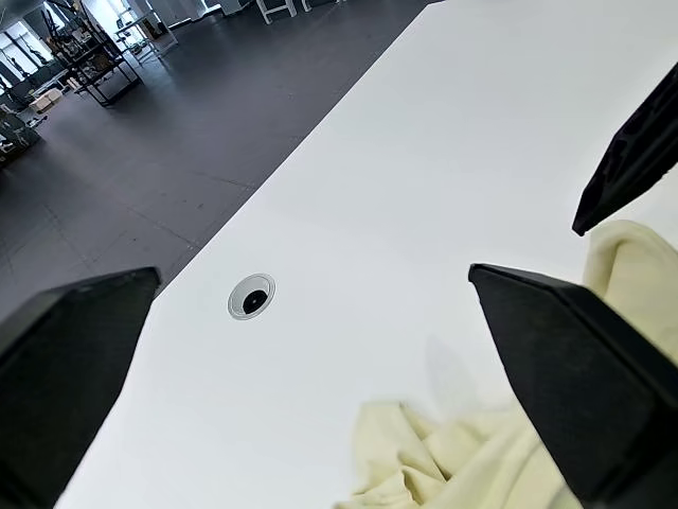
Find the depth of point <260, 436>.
around 0.275 metres
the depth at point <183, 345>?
around 0.387 metres
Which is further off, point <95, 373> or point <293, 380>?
point <293, 380>
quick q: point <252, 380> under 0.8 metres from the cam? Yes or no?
yes
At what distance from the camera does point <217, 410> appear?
around 0.309 metres
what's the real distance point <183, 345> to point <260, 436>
around 0.171 metres
